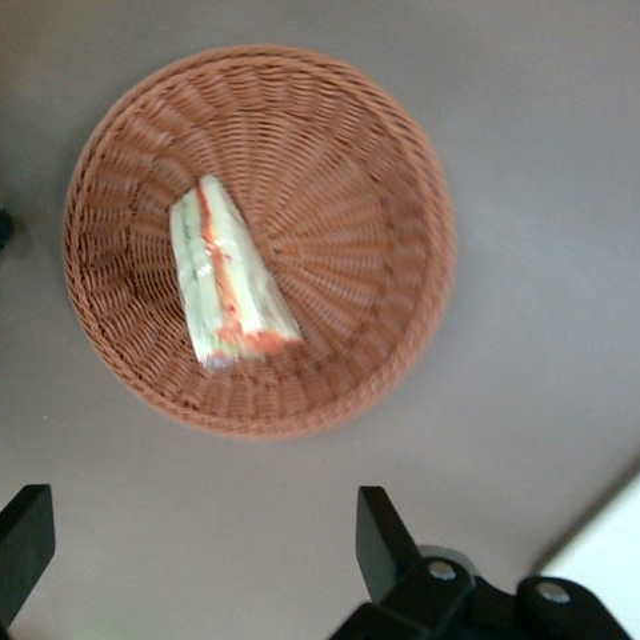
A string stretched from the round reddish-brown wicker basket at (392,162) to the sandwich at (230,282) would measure 6 inches.
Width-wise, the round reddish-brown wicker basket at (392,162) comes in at 11 inches.
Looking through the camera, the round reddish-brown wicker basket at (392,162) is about 15 inches away.
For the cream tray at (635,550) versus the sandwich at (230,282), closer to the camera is the sandwich.
